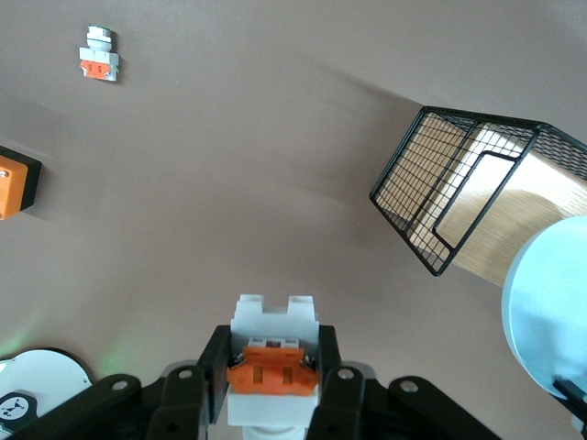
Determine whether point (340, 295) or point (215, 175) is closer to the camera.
Point (215, 175).
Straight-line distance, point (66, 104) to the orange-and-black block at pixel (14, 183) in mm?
Roughly 129 millimetres.
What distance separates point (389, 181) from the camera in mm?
Roughly 528 millimetres.
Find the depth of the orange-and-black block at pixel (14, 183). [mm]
Roughly 477 millimetres.
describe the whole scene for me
Looking at a plain grey-brown surface, with black gripper fingers at the bottom around a white and orange piece. A black wire mesh basket and a light blue round item are on the right, and a small white and orange piece is at the top left. An orange and black block and a white round part are cut off at the left edge.
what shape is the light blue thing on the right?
It's round, like a disc or shallow dish, partly cut off by the frame.
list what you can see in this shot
Black gripper fingers, two white and orange pieces, an orange and black block, a black wire mesh basket, a light blue round item and a white round part with a black badge.
